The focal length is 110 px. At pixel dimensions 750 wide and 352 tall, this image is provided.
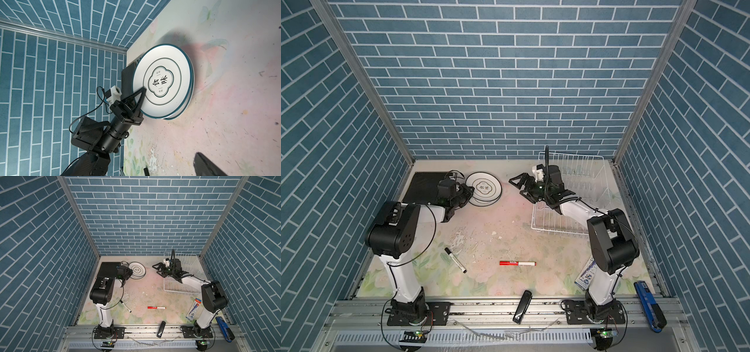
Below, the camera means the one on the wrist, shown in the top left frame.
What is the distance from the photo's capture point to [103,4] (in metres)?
0.419

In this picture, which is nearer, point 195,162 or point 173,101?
point 195,162

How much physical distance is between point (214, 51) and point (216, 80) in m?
0.054

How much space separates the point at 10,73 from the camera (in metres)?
0.522

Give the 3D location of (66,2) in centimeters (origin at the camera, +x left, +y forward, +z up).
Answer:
(26.4, 41.5, 28.5)

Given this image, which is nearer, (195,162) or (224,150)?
(195,162)

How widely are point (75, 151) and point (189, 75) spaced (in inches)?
27.53

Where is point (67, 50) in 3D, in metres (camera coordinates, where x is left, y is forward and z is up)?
(0.408, 0.630, 0.194)

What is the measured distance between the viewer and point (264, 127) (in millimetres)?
146

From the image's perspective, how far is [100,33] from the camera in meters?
0.594

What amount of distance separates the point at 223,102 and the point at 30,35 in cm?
83.3

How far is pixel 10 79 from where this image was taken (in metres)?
0.519

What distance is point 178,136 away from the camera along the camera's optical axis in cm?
27.8

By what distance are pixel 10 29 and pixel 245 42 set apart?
2.850 feet

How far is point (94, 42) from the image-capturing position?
26.56 inches

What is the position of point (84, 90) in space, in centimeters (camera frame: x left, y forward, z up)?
(32.9, 64.9, -1.8)

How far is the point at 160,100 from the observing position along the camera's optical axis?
275 millimetres

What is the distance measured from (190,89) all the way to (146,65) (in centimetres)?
13.7

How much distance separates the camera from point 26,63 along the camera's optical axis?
0.551 metres

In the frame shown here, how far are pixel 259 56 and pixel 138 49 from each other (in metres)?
0.450

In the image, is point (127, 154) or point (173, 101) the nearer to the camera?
point (173, 101)

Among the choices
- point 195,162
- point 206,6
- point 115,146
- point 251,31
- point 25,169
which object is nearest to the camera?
point 195,162

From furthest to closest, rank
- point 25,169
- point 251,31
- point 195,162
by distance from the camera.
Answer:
1. point 25,169
2. point 251,31
3. point 195,162
